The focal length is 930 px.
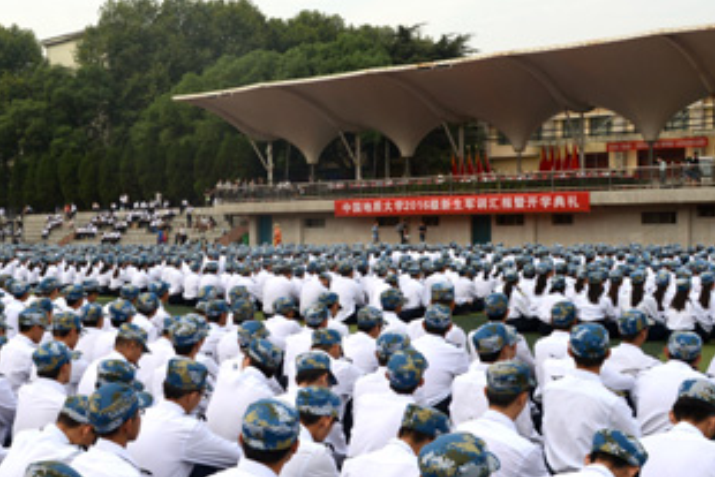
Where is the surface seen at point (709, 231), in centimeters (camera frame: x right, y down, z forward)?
(1028, -15, 2964)

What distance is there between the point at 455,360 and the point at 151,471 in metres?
3.36

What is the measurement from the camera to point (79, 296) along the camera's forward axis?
10377 millimetres

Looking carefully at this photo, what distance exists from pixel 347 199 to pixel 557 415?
29778mm

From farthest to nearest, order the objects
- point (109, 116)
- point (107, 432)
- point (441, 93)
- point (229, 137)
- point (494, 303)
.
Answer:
1. point (109, 116)
2. point (229, 137)
3. point (441, 93)
4. point (494, 303)
5. point (107, 432)

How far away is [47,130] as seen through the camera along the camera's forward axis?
154 feet

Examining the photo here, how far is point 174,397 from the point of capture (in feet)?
16.1

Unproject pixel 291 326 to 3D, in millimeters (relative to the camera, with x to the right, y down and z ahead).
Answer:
(-675, 894, 9489)

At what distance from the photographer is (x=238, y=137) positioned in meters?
43.0

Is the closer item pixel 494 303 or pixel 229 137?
pixel 494 303

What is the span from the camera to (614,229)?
31.1m

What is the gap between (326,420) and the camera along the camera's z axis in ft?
14.5

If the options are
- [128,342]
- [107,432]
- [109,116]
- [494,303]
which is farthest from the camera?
[109,116]

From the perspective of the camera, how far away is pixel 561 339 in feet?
26.8

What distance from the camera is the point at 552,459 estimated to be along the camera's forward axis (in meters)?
5.78

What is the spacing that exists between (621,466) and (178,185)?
4034 cm

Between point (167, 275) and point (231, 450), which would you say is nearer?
point (231, 450)

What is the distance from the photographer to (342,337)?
7885mm

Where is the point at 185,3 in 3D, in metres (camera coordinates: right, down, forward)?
(-10.03, -13.70, 54.20)

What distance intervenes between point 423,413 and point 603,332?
82.6 inches

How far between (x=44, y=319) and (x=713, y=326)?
9.21m

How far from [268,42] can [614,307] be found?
43476 mm
